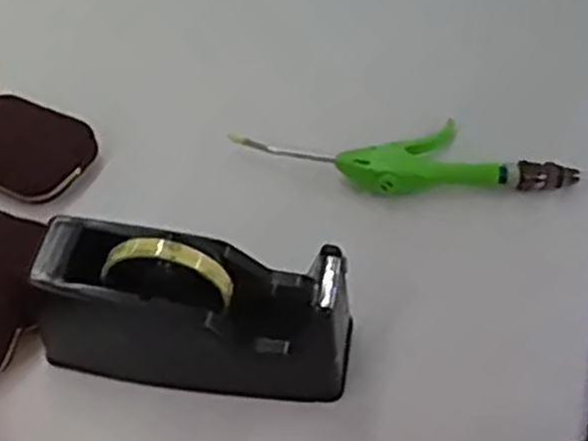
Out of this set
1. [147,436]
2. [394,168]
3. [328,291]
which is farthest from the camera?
[394,168]

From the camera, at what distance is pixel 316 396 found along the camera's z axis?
1.721 feet

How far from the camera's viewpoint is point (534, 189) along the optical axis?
638mm

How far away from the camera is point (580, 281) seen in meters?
0.52

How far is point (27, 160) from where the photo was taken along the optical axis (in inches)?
25.59

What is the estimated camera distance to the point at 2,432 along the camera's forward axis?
0.52m

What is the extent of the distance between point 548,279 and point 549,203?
10.8 cm

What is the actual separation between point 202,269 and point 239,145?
8.14 inches

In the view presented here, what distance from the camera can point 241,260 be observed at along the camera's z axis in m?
0.53

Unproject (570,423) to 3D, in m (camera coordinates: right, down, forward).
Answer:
(0.201, 0.148, 0.577)

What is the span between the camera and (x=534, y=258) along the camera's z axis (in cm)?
52.1

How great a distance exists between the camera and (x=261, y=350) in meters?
0.50

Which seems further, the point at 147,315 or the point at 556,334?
the point at 556,334

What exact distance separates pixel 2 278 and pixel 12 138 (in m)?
0.15

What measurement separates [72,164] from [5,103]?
8.9cm

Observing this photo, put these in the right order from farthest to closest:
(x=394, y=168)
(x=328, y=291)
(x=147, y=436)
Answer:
(x=394, y=168) → (x=147, y=436) → (x=328, y=291)

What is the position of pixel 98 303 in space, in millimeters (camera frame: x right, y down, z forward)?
(-120, 51, 494)

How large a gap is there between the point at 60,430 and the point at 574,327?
349 mm

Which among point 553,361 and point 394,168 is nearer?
point 553,361

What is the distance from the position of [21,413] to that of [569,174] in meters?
0.45

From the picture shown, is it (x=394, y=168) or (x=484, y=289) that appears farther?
(x=394, y=168)

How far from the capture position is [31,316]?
54.1 cm

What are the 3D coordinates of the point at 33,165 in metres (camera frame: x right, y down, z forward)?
(-0.209, -0.044, 0.647)
